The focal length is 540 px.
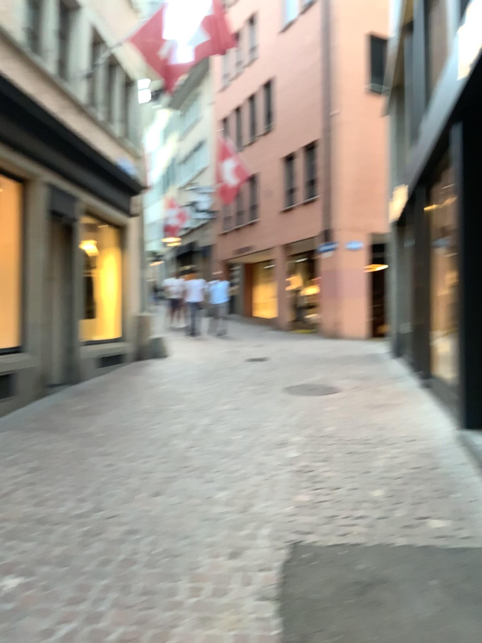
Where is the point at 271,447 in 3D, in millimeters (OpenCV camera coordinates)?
(259, 1101, 4480)

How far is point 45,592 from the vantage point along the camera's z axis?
238cm

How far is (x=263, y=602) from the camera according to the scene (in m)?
2.25

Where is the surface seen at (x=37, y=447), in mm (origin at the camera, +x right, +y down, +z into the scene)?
(-1691, 1108, 4508)

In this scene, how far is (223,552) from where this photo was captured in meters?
2.68

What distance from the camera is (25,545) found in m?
2.83

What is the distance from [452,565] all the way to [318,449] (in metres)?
1.87

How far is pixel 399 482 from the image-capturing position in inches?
142

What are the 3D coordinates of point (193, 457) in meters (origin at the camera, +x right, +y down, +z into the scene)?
(-0.37, 1.12, 4.24)

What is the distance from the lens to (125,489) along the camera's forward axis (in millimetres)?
3557

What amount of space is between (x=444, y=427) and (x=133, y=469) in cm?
274

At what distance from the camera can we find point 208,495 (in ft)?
11.3

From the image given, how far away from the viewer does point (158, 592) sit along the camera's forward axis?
7.67 ft

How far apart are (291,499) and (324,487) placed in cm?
31

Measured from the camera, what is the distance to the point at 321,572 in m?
2.49
